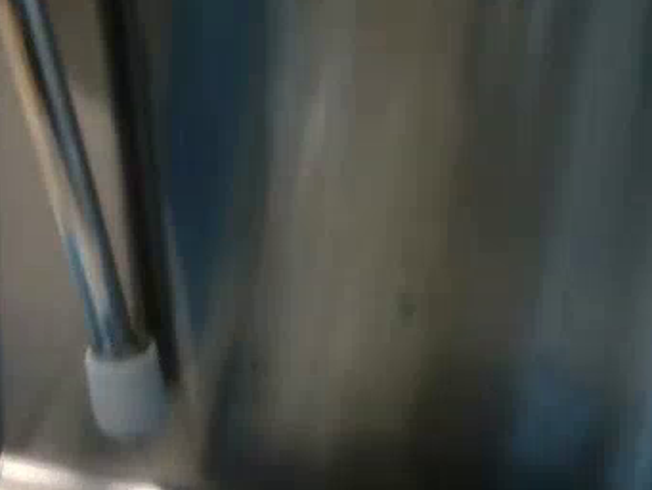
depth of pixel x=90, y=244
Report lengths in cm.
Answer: 19.9 cm
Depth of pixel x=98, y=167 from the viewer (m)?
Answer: 0.202 m
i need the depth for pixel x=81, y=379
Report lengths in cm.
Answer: 22.4 cm
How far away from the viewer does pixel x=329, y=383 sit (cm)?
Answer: 20.9 cm
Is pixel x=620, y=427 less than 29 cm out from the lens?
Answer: yep
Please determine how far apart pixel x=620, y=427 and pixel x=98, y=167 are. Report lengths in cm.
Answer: 9.9 cm
